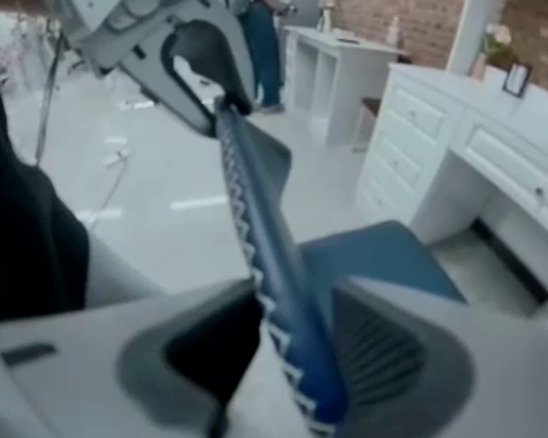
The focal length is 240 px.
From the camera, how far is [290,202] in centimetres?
128.0

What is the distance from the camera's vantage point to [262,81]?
71.67 inches

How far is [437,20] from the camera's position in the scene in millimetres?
971

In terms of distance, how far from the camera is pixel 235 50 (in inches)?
6.65

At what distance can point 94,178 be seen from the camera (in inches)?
51.55

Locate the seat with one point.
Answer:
(379,257)

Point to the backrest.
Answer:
(259, 225)

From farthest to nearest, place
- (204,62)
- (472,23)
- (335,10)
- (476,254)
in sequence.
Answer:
1. (335,10)
2. (476,254)
3. (472,23)
4. (204,62)

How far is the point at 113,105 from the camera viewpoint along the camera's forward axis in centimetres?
203.4

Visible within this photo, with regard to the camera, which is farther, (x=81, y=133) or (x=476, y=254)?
(x=81, y=133)

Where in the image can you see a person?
(259, 15)

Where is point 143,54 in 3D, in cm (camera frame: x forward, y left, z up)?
(13.6, 9.6, 11.0)

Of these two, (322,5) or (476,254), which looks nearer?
(476,254)

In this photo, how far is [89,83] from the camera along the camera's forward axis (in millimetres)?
2545

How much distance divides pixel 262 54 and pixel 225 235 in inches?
57.96

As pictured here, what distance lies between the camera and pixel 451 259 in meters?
1.05

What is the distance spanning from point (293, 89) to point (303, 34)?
0.59 meters

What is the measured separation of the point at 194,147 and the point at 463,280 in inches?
68.16

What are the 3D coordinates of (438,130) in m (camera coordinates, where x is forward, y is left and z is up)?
(0.650, -0.540, 0.271)

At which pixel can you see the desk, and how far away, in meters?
(516,176), 0.443 meters

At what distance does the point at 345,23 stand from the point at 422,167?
6.781 ft
